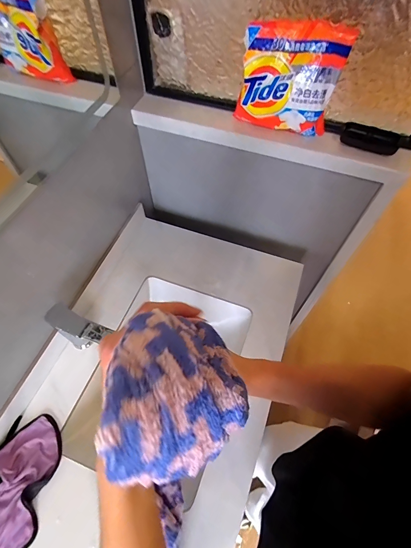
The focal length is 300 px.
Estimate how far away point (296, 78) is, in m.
0.56
